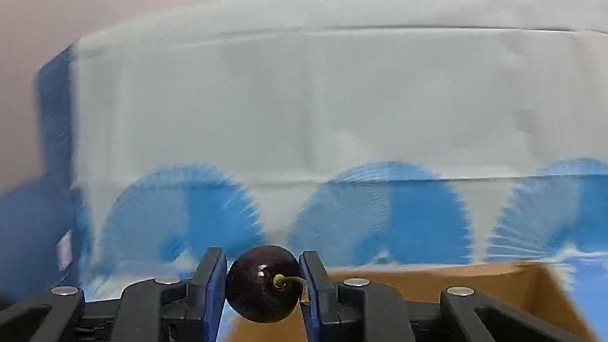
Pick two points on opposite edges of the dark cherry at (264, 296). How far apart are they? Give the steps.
Physical span ≈ 2.2 cm
Opposite edges: (264, 245), (264, 324)
Span in the image = 324 - 245 = 79 px
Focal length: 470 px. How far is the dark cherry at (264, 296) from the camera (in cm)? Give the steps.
Distance = focal length × physical span / span in the image = 470 × 2.2 / 79 = 13.1 cm
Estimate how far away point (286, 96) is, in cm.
69.2
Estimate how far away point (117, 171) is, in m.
0.734
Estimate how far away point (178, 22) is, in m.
0.735
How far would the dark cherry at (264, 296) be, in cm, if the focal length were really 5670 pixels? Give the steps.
Distance = focal length × physical span / span in the image = 5670 × 2.2 / 79 = 157.9 cm
